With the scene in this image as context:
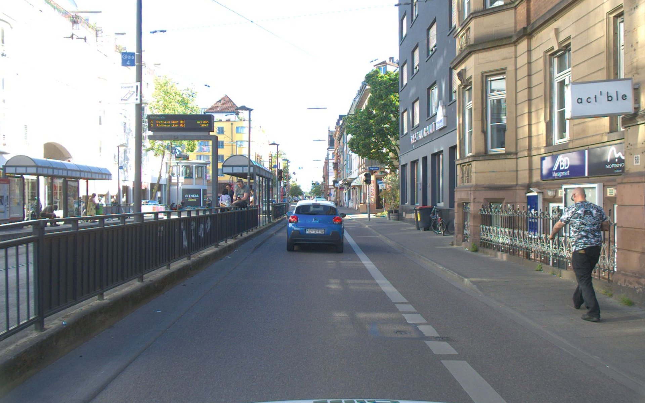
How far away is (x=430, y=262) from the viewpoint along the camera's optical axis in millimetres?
13437

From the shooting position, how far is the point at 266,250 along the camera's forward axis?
1539 centimetres

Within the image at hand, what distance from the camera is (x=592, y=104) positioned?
795 centimetres

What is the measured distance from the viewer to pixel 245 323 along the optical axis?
6963mm

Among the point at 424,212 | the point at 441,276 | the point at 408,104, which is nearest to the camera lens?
the point at 441,276

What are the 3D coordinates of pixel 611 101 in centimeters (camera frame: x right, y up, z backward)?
(414, 135, -792)

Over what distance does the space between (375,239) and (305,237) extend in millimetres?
5656

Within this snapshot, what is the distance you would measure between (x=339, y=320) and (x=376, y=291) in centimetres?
233

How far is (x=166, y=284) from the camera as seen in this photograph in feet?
27.8

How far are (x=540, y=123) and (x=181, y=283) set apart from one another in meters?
9.37

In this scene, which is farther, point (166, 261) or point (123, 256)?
point (166, 261)

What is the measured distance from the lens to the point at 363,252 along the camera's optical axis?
15.8m

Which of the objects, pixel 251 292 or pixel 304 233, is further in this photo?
pixel 304 233

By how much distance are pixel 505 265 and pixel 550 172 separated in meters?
2.57

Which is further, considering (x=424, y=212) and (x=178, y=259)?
(x=424, y=212)

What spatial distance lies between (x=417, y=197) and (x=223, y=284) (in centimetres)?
2196

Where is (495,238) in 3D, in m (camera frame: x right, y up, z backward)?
(4.36, -0.99, -14.14)

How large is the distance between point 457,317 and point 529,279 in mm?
3154

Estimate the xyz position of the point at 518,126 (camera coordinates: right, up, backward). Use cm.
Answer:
(513, 185, -1462)

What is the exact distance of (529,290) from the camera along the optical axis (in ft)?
30.7

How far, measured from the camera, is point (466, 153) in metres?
17.1

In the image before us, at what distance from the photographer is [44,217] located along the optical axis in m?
24.6

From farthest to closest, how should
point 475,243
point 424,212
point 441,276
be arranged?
point 424,212 → point 475,243 → point 441,276
